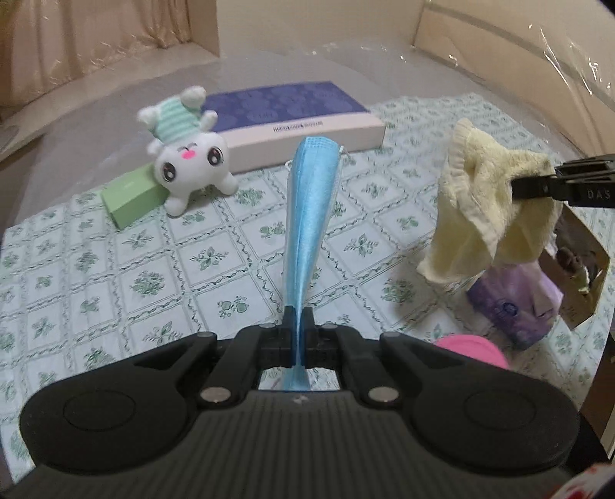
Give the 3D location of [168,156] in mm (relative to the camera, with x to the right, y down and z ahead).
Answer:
(-193, -127, 374)

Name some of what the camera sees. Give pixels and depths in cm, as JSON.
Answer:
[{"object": "blue mask", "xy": [309, 214], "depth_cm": 16.1}, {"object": "tabletop", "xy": [115, 268], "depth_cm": 36.2}, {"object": "green block", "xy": [130, 197], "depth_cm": 39.9}]

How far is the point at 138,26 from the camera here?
1151 mm

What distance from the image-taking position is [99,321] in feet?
1.01

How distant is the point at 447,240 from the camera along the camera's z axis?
0.790 ft

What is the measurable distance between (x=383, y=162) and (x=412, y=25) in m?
1.48

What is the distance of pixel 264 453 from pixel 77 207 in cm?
58.9

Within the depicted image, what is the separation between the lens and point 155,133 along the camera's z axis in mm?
371

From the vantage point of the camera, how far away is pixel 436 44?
126.7cm

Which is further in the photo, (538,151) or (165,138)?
(538,151)

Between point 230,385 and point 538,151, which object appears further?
point 538,151

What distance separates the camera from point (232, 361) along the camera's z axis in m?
0.07

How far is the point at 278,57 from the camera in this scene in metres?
0.97

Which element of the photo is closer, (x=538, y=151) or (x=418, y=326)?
(x=418, y=326)

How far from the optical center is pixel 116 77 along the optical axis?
3.249 ft

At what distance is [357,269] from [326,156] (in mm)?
235

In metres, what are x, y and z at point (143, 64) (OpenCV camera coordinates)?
(-0.790, -0.906, 1.077)

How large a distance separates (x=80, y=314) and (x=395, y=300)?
17.29 inches
